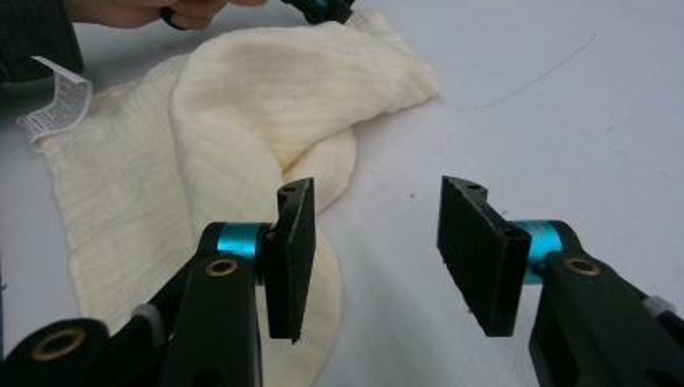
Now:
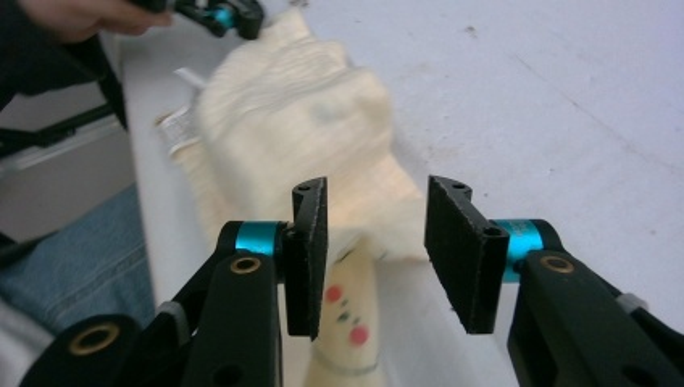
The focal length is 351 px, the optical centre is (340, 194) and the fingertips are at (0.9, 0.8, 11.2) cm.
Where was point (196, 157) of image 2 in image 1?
[56, 141]
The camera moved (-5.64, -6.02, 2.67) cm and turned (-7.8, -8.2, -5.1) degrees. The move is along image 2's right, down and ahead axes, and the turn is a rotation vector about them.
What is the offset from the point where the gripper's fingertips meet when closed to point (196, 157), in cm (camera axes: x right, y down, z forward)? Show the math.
Match in image 1: (56, 141)
Lens distortion: small
Without the rotation = (56, 141) rotated by (7.8, 8.2, 5.1) degrees = (131, 77)
Parallax in y = 77 − 157 = -80 px
Pixels from centre = 77 − 194 = -117 px
Depth = (focal length × move down − pixels from centre × move ahead) / parallax = (351 × (-6.02) − (-117) × 2.67) / (-80) = (-2113.02 − (-312.39)) / (-80) = -1800.63 / (-80) = 22.5 cm
Right of the camera = (x − centre x) × depth / focal length = (196 − 340) × 22.5 / 351 = -9.2 cm
Down from the camera = (y − centre y) × depth / focal length = (157 − 194) × 22.5 / 351 = -2.4 cm
Offset = (right, down, depth) − fingertips = (-9.2, -2.4, 22.5) − (0.9, 0.8, 11.2) = (-10.1, -3.2, 11.3) cm
Would closing now pinch that exact spot? no
